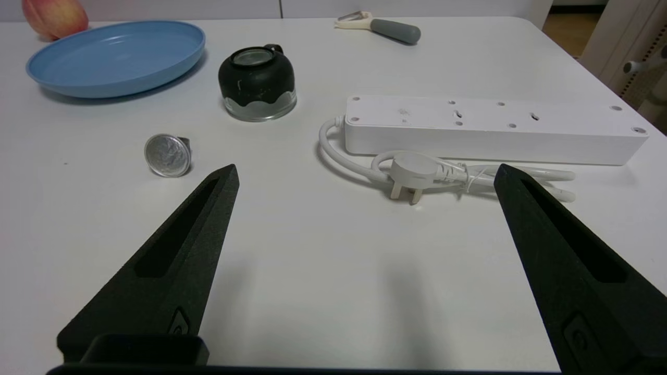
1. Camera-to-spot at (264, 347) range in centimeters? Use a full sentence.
The spot at (264, 347) sits 18.2 centimeters from the camera.
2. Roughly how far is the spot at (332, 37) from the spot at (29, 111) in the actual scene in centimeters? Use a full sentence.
The direct distance between the spot at (332, 37) and the spot at (29, 111) works out to 38.6 centimeters.
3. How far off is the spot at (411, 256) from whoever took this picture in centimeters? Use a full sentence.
Along the camera's viewing axis, the spot at (411, 256) is 22.2 centimeters out.
